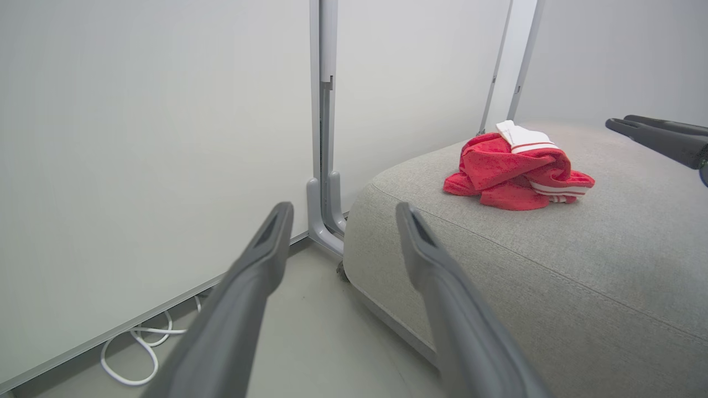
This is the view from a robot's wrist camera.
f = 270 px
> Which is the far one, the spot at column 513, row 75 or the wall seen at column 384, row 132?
spot at column 513, row 75
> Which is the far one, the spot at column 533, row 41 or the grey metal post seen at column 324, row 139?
spot at column 533, row 41
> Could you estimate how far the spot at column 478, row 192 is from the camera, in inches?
15.9
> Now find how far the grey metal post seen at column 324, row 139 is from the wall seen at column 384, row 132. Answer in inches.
10.0
